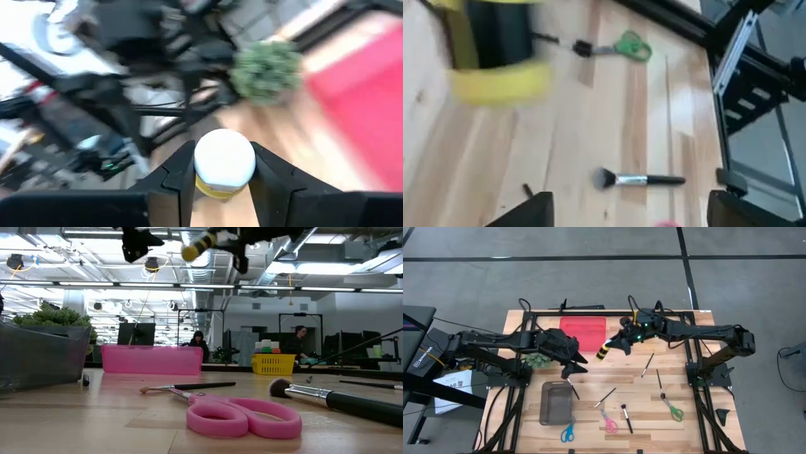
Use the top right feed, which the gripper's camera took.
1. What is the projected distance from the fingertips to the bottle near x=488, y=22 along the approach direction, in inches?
Something like 1.2 in.
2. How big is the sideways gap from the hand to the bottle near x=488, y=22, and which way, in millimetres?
About 50 mm to the left, I think.
